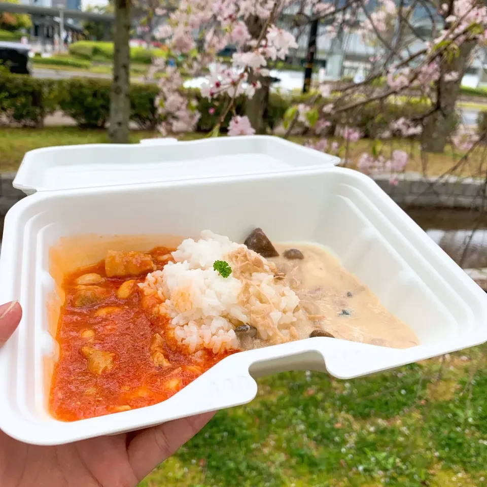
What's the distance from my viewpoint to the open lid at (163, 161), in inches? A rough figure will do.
15 inches
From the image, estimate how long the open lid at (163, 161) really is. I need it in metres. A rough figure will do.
0.19 metres
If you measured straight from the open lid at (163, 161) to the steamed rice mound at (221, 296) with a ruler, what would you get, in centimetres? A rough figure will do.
13 centimetres
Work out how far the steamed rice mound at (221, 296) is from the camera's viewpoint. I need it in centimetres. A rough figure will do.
29 centimetres
